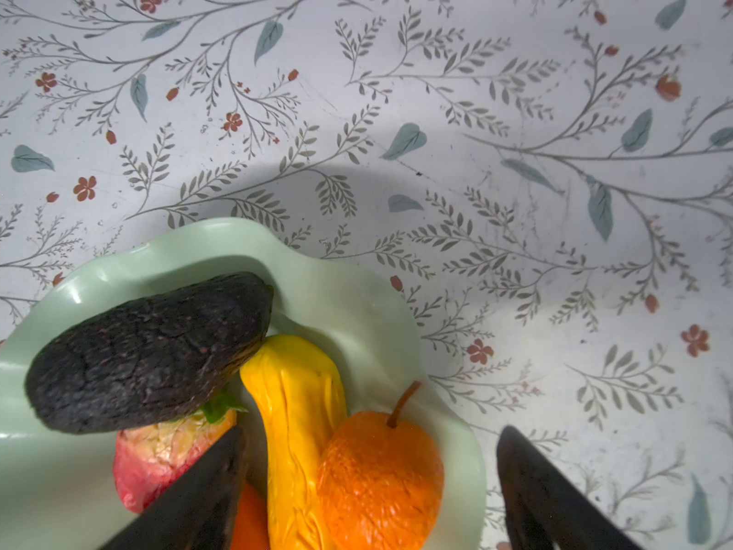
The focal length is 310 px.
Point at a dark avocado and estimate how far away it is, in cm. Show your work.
Pixel: (137, 365)
Edge pixels: (137, 299), (170, 419)
Span in pixels = √((170 − 137)² + (419 − 299)²) = 124 px
True span ≈ 4.7 cm
Depth = focal length × true span ÷ span in pixels = 310 × 4.7 ÷ 124 = 11.8 cm
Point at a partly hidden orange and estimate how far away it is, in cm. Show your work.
Pixel: (381, 468)
Edge pixels: (317, 493), (440, 459)
Span in pixels = √((440 − 317)² + (493 − 459)²) = 128 px
True span ≈ 5.0 cm
Depth = focal length × true span ÷ span in pixels = 310 × 5.0 ÷ 128 = 12.1 cm
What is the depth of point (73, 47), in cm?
21.8
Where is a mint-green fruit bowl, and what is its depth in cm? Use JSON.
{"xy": [33, 495], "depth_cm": 14.2}
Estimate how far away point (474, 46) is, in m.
0.21
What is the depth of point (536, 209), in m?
0.20
